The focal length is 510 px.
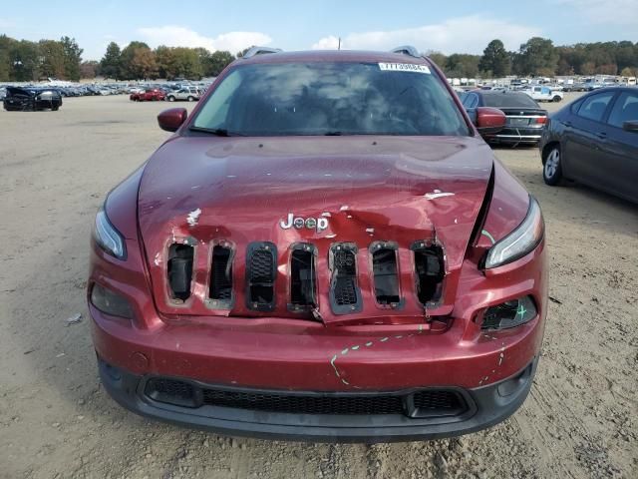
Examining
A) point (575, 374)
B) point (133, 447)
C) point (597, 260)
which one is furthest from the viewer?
point (597, 260)

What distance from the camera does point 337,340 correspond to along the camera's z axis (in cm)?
176

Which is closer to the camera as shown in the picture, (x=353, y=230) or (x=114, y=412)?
(x=353, y=230)

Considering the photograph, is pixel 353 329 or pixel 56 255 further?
pixel 56 255

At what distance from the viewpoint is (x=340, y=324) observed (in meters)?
1.81

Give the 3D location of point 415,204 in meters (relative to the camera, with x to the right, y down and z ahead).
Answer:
(0.36, -0.13, 1.92)

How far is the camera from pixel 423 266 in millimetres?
1920

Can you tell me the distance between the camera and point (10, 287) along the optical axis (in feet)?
12.9

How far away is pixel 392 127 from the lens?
301cm

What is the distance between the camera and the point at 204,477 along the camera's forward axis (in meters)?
2.08

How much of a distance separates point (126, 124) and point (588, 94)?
61.8 ft

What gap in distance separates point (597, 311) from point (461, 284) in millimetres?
2210

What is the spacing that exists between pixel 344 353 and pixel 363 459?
71cm

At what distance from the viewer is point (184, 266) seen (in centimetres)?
193

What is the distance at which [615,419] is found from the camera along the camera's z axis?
2406 millimetres

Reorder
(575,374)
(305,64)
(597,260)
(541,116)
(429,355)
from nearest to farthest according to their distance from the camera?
1. (429,355)
2. (575,374)
3. (305,64)
4. (597,260)
5. (541,116)

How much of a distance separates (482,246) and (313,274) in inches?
24.5

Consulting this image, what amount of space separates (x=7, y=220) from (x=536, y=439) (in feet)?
19.2

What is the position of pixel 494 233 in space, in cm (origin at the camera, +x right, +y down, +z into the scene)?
(65, -2, 190)

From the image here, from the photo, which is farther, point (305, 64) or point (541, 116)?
point (541, 116)

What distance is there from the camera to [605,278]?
4.11m

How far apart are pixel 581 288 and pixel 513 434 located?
2008 mm

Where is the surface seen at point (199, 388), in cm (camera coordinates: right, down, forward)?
(-43, 54, 185)
